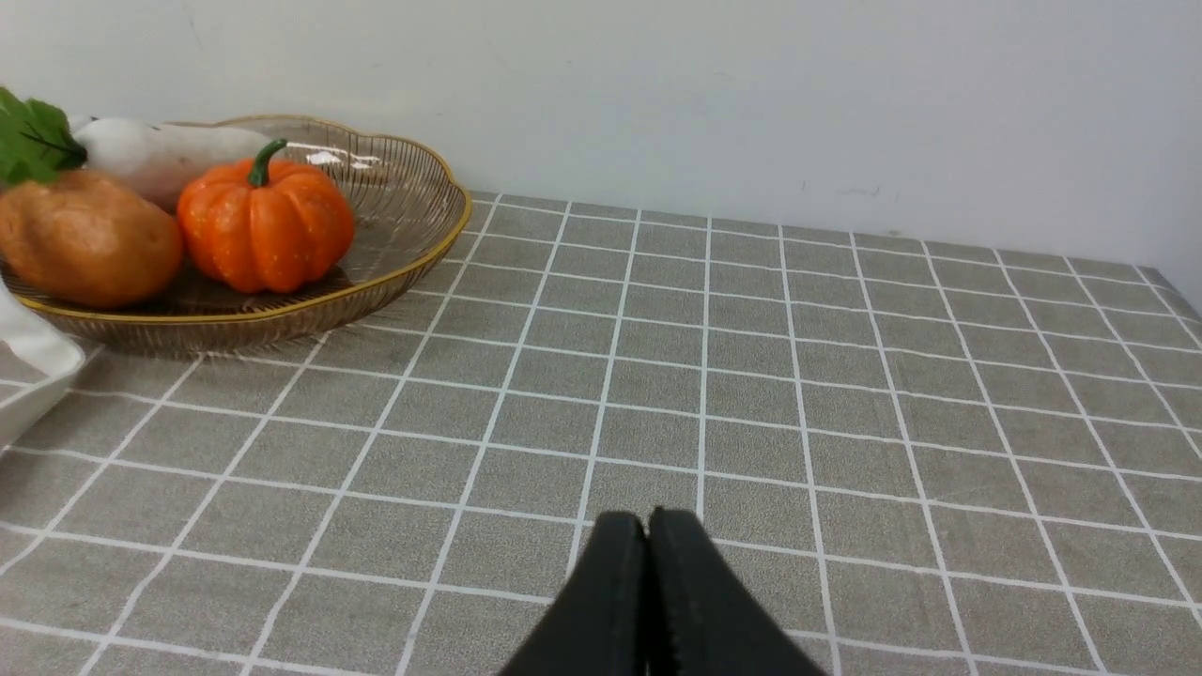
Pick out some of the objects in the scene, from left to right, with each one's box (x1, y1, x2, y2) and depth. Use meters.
- brown potato: [0, 169, 184, 310]; 0.386 m
- white object: [0, 281, 86, 450]; 0.358 m
- woven basket: [0, 115, 471, 354]; 0.528 m
- white radish: [71, 117, 271, 213]; 0.453 m
- orange pumpkin: [177, 139, 355, 294]; 0.417 m

